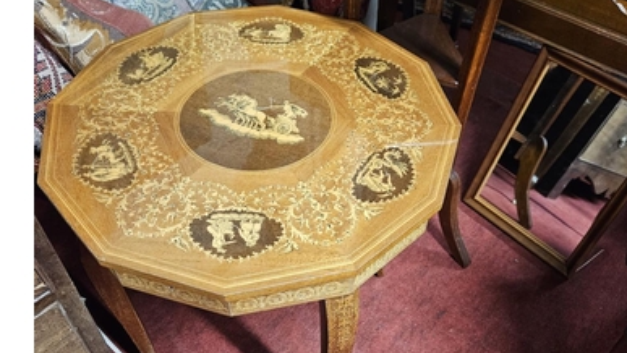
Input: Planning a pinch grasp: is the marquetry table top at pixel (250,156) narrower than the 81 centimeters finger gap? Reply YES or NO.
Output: YES.
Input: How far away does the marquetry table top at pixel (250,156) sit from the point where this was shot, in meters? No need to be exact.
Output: The depth is 0.96 meters.
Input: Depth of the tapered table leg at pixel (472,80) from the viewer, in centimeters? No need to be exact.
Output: It's about 124 centimeters away.
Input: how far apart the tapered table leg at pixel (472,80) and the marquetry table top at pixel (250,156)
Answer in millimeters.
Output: The distance is about 476 millimeters.
